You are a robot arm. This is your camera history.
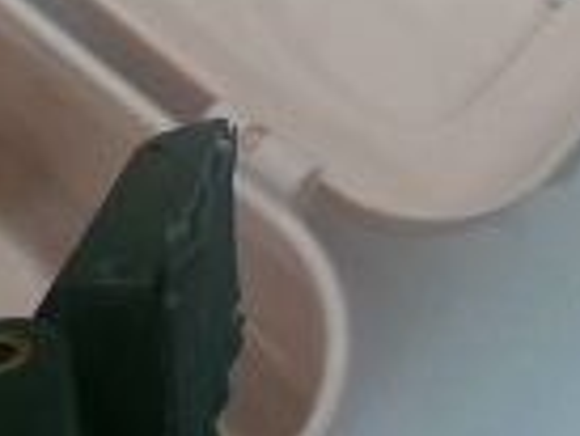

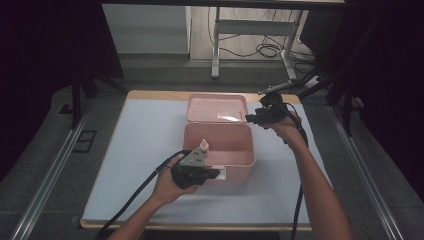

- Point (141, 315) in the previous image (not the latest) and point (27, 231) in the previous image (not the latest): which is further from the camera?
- The farther one is point (27, 231) in the previous image (not the latest).
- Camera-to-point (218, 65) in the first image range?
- It's about 173 mm away.
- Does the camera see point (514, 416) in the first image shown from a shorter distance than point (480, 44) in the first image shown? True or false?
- False
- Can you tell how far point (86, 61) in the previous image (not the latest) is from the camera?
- Depth: 154 mm.
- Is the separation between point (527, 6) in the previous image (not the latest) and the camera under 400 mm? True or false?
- True
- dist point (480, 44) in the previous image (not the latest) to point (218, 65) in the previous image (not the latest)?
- It's about 56 mm.
